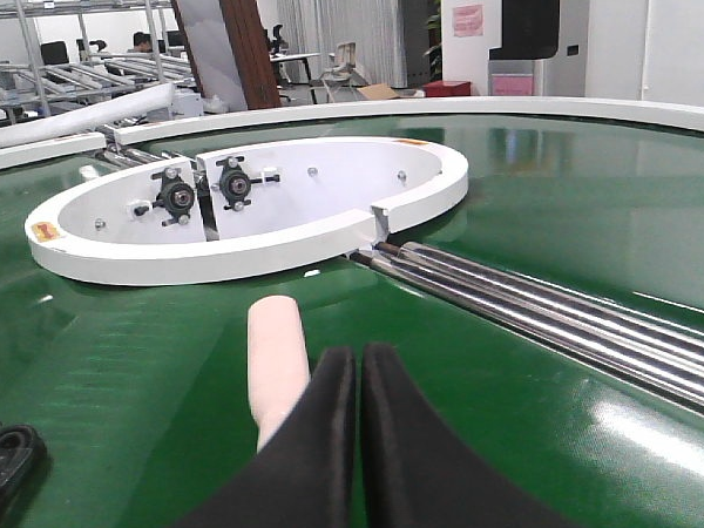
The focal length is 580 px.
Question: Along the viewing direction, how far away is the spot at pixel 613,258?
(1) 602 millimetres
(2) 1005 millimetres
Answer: 1

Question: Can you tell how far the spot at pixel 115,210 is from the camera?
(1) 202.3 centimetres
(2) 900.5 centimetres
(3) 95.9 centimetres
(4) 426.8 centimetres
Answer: 3

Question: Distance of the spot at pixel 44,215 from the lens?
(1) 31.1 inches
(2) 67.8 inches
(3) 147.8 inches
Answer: 1

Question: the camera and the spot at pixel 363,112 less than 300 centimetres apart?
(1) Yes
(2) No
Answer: 1

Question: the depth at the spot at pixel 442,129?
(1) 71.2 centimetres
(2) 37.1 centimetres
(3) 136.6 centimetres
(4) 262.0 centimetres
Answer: 3

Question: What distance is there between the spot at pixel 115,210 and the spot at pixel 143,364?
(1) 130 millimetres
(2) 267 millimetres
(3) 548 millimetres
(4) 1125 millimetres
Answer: 3

